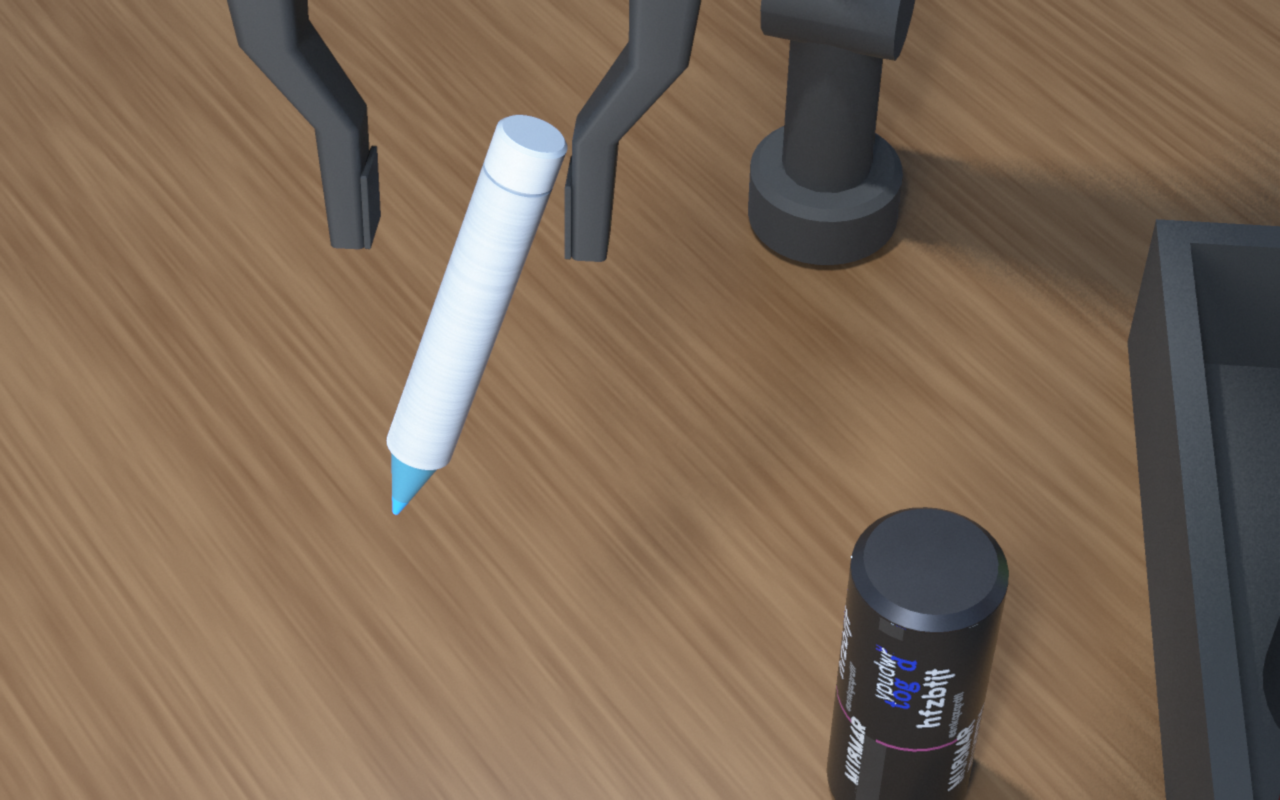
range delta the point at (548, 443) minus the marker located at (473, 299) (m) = 0.459
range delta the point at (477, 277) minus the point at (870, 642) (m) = -0.255
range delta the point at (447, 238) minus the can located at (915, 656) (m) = 0.299
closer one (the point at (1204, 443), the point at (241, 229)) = point at (1204, 443)
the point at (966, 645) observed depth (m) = 0.771
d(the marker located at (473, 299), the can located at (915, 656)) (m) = 0.297
